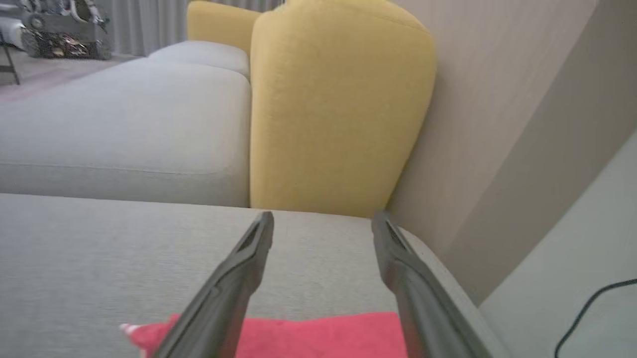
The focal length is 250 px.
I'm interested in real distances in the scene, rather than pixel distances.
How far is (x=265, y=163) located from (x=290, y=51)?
187mm

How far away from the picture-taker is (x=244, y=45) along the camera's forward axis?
2.275 m

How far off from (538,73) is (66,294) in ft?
1.799

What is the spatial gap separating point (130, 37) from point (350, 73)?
3.639 meters

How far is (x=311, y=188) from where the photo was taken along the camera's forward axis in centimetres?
48.1

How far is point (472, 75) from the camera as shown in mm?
385

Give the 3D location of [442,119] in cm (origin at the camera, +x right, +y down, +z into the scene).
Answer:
(22.3, -14.6, 44.2)

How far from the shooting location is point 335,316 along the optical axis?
0.240m

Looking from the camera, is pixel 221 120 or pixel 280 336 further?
pixel 221 120

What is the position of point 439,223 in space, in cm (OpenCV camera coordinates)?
(21.7, 4.2, 44.2)

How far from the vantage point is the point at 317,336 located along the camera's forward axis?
7.43 inches

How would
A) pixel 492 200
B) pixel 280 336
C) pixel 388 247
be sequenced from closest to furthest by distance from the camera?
pixel 388 247 → pixel 280 336 → pixel 492 200

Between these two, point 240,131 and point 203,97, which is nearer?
point 240,131

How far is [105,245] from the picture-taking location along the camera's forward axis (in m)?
0.248

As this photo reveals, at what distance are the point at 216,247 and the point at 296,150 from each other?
219 mm

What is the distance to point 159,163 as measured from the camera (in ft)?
1.517

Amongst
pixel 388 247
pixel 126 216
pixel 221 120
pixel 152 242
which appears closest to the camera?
pixel 388 247

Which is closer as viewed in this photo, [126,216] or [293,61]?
[126,216]

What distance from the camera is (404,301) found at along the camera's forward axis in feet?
0.242

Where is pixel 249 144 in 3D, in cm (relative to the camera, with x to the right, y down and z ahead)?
(-19.2, -15.2, 68.3)

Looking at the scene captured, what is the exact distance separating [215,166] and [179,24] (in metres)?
3.304

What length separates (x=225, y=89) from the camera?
93.7cm

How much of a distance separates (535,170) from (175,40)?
3700mm
